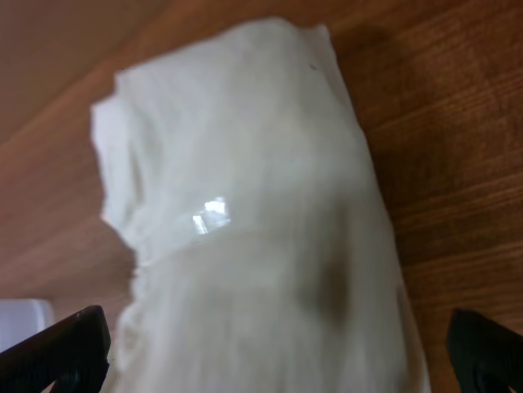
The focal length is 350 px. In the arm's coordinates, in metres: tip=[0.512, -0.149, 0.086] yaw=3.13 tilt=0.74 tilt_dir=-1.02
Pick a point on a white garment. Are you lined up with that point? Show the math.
White garment: pixel (244, 212)
Going straight down, the gripper lands at: (331, 309)
Gap right in the image ≈ -0.035 m
Gap up in the image ≈ 0.036 m
Image right, in the arm's axes = (cos(yaw), sin(yaw)) = (cos(3.13), sin(3.13)) = (-1.000, 0.012)
Image up, in the arm's axes = (-sin(yaw), cos(yaw)) = (-0.012, -1.000)
Move = gap right × image right + gap up × image up = -0.035 × (-1.000, 0.012) + 0.036 × (-0.012, -1.000) = (0.035, -0.036) m
New position = tip + move = (0.512, -0.149) + (0.035, -0.036) = (0.547, -0.185) m
Distance to move = √(0.035² + (-0.036)²) = 0.050 m
Lined up (within 0.02 m)? 0.050 ≥ 0.02, so no
